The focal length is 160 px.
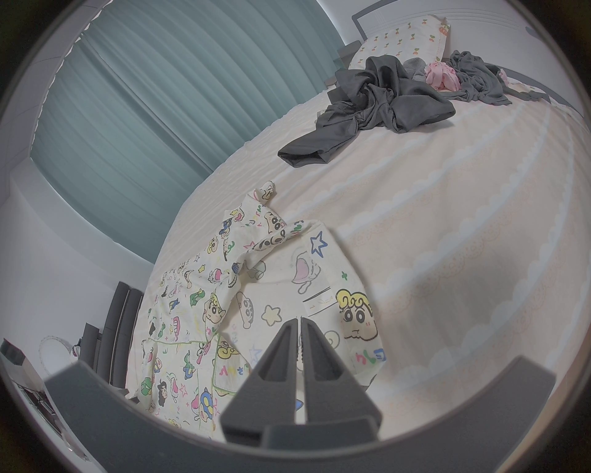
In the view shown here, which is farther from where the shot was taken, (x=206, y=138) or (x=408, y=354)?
(x=206, y=138)

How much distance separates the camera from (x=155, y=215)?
1.428 m

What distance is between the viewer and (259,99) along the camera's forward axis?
1023 mm

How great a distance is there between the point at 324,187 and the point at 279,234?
11.4cm

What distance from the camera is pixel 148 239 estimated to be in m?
1.570

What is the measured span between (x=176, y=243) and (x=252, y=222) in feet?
1.869

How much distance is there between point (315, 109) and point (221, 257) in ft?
2.312

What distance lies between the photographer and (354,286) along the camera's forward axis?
4.97 inches

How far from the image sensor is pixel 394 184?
17.6 cm

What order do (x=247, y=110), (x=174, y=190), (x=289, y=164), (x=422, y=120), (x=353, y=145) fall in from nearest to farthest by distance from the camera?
1. (x=422, y=120)
2. (x=353, y=145)
3. (x=289, y=164)
4. (x=247, y=110)
5. (x=174, y=190)

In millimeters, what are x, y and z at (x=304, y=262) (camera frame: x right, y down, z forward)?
(11, 30, 182)

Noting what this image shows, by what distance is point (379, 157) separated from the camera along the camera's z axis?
21.5cm

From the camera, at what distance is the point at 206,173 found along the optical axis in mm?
1308

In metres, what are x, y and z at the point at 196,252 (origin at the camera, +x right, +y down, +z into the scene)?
(-0.275, 0.043, 0.402)

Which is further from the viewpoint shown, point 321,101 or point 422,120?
point 321,101

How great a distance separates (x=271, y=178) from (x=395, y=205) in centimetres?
29.6

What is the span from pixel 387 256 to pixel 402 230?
0.105 ft

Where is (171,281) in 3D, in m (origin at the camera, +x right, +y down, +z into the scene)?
(-0.372, 0.136, 0.397)

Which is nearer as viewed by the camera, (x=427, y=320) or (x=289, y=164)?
(x=427, y=320)

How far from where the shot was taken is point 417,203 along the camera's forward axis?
0.483 ft

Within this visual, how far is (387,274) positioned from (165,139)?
5.616ft

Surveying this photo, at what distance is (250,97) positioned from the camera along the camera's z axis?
0.998 metres

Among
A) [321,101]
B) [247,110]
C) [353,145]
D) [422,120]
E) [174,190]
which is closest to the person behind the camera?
[422,120]
